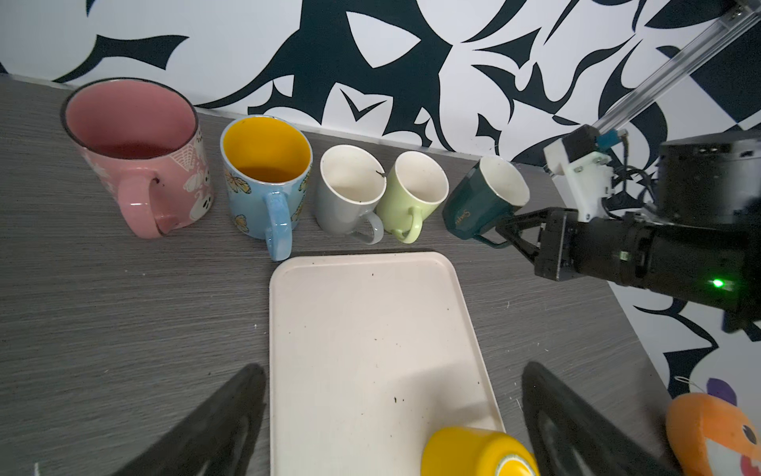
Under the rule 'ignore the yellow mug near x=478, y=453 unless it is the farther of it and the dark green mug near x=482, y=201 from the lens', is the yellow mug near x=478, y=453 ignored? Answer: yes
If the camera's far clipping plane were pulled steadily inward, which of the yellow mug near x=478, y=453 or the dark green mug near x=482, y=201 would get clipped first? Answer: the dark green mug
